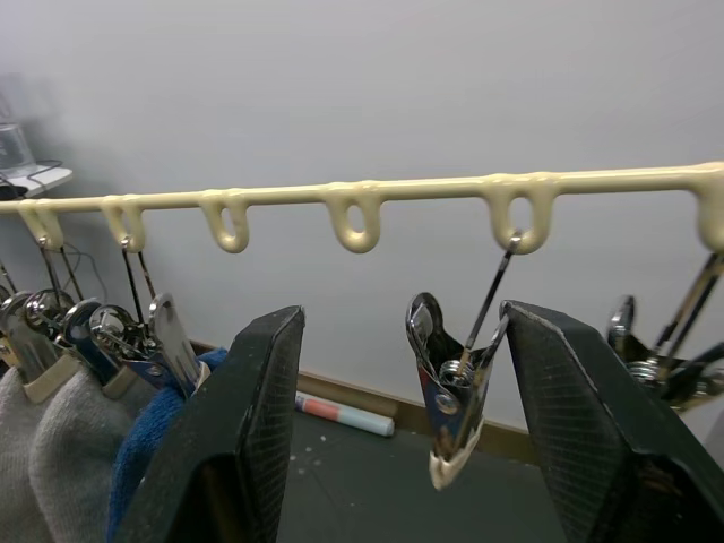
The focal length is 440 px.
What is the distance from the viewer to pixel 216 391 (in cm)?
6.9

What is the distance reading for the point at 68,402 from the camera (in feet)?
0.48

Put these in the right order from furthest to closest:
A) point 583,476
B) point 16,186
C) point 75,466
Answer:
point 16,186
point 75,466
point 583,476

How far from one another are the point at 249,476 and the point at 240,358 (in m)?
0.02

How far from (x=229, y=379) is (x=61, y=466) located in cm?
11.5

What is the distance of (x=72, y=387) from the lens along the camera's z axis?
0.487 feet

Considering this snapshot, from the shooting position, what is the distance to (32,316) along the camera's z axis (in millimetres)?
155

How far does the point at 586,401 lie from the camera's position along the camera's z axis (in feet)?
0.22

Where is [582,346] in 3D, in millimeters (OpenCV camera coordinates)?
(37, 13, 75)

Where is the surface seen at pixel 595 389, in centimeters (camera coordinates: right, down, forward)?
(3.4, 1.8, 6.6)

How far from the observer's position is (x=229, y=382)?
0.07 metres

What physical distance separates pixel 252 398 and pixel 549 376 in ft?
0.17

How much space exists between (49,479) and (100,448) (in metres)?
0.02

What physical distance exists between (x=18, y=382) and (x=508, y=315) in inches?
6.33

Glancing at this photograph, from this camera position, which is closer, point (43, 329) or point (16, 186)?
point (43, 329)

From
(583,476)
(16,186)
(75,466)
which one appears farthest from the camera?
(16,186)

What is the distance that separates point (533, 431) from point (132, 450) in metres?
0.12

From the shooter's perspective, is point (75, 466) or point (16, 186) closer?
point (75, 466)

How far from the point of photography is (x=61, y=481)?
0.14 meters

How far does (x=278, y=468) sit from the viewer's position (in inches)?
3.00

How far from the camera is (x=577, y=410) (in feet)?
0.23

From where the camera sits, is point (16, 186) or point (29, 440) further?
point (16, 186)

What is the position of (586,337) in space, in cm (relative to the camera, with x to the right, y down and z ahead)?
(3.9, 1.1, 7.7)
